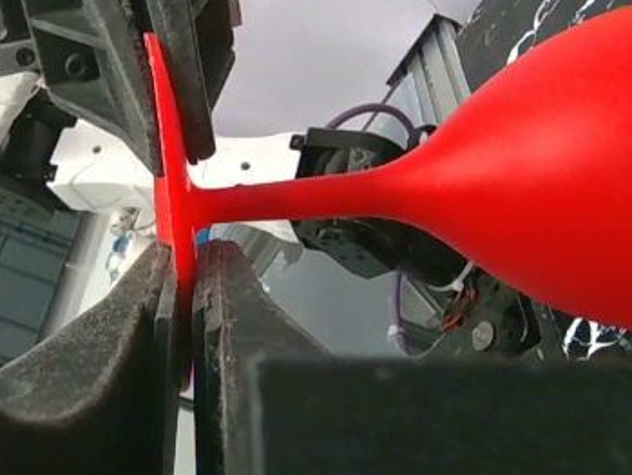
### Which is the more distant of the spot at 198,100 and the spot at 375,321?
The spot at 375,321

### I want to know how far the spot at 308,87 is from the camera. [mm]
796 mm

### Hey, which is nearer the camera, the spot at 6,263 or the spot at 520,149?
The spot at 520,149

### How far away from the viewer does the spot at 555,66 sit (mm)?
153 mm

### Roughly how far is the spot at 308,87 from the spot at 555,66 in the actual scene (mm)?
659 mm

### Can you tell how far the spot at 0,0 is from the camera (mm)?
204 mm

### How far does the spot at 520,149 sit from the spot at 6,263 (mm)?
2861 mm

